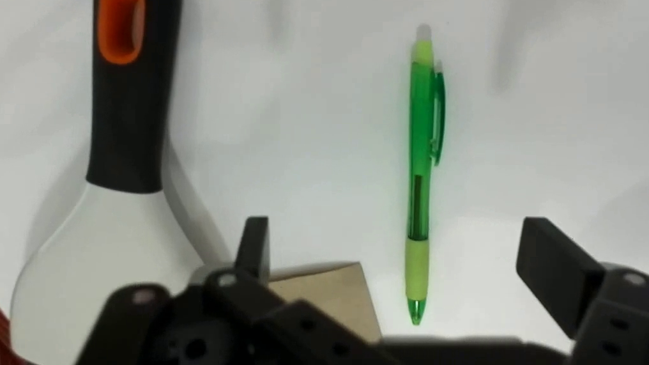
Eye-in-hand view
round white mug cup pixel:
Round white mug cup not found.
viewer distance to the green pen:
21.3 cm.
